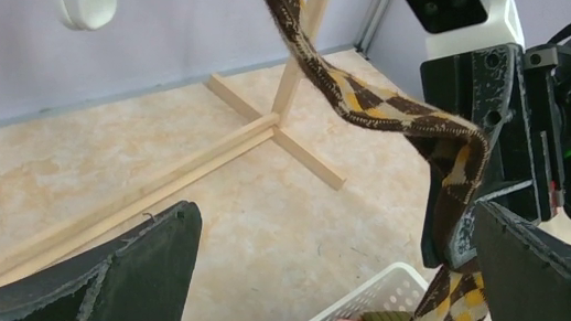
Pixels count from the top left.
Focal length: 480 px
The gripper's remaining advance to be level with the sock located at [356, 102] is 0.06 metres.
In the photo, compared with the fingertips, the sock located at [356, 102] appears higher.
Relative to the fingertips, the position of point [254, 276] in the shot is lower.
